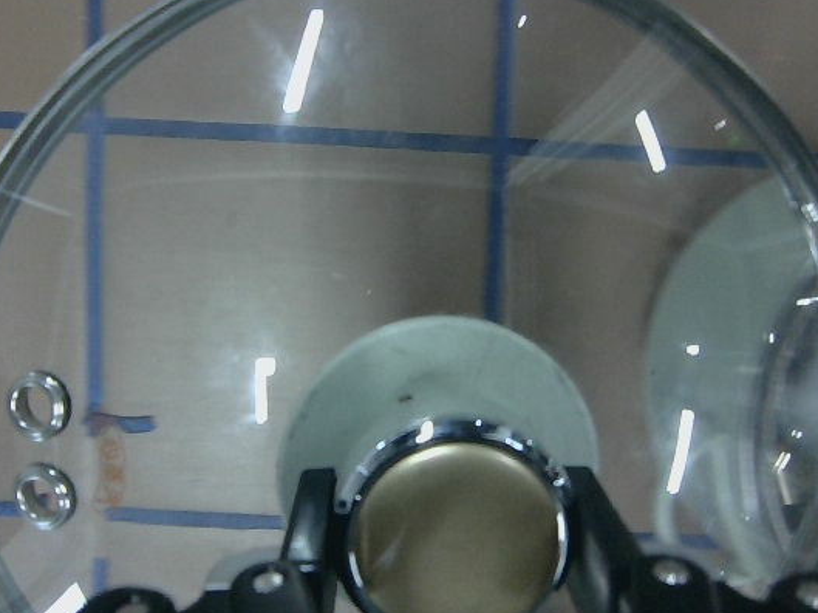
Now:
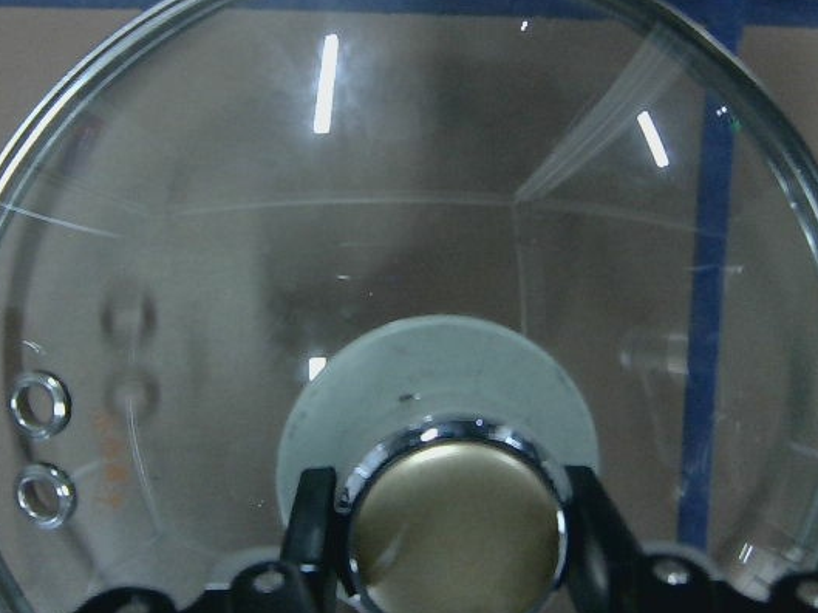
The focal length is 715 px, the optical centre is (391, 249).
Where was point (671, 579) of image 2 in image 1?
on the gripper
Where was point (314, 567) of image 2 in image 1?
on the gripper
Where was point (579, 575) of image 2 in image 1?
on the gripper
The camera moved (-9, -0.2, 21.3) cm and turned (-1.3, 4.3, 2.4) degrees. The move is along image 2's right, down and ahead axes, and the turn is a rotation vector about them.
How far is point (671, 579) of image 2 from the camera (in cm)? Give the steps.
In image 1: it moves with the camera, so can't triangulate
Depth by eye ≈ 10.8 cm
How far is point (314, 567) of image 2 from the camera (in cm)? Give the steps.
In image 1: it moves with the camera, so can't triangulate
Depth by eye ≈ 11.9 cm
